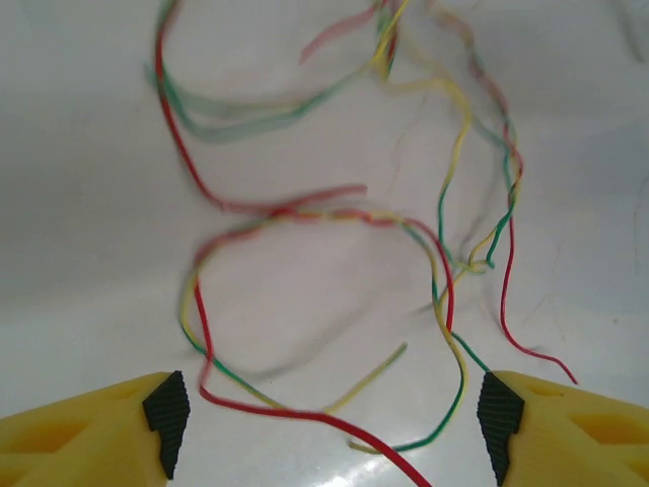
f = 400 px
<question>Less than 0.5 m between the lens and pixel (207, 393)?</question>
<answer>yes</answer>
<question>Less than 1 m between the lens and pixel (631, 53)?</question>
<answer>yes</answer>
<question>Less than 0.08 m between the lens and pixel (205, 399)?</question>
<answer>no</answer>
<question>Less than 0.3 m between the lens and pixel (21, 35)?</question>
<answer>yes</answer>
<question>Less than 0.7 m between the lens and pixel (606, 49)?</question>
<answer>yes</answer>
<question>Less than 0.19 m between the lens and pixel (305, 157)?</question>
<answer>no</answer>
